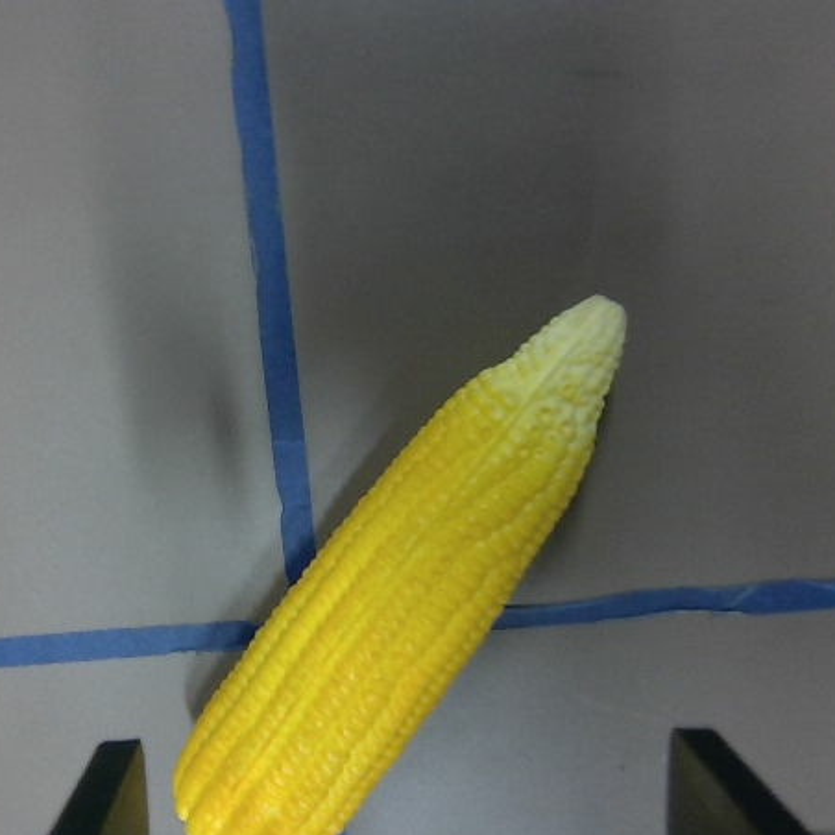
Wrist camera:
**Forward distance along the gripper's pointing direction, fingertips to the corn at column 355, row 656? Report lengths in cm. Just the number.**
6.2

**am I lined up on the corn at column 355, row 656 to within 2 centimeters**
Yes

